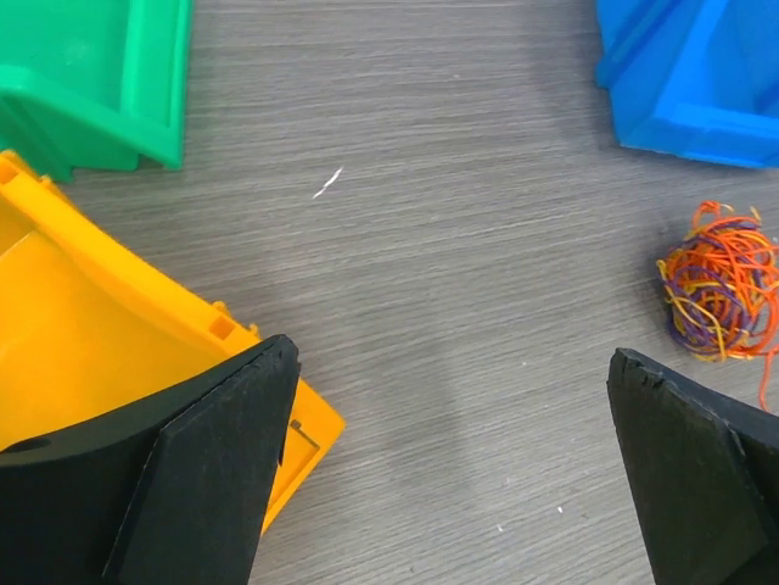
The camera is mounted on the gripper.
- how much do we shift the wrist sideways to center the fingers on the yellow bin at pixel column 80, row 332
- My estimate is 0.168m left.
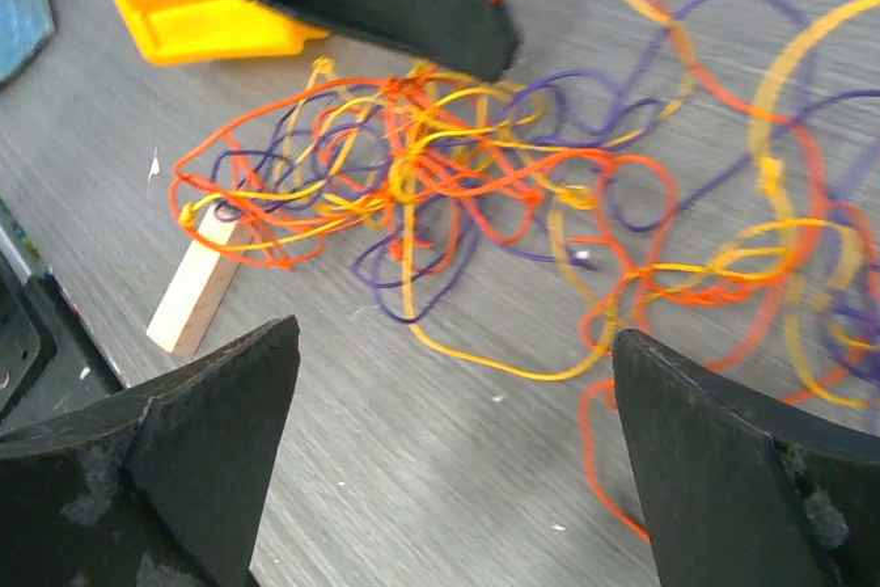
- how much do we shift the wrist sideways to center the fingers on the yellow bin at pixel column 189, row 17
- My estimate is 0.145m left.
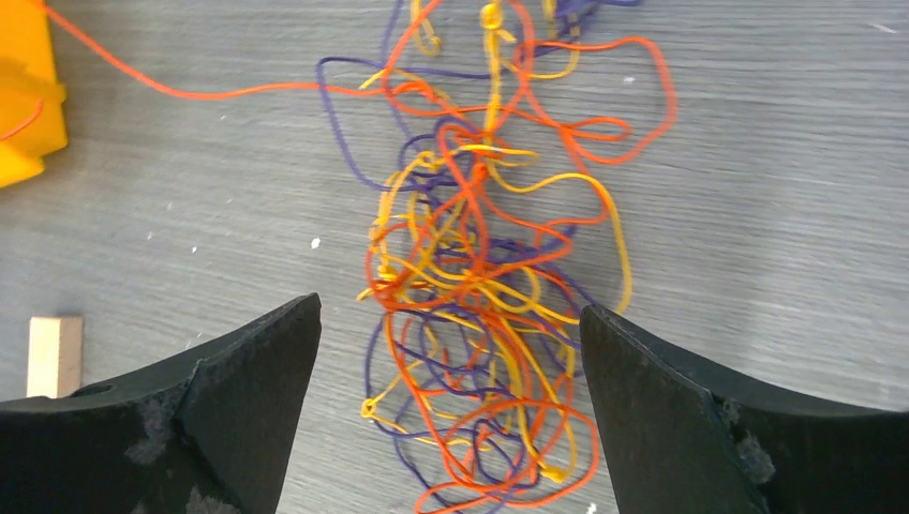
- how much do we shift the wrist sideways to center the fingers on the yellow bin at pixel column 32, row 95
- My estimate is 0.254m left.
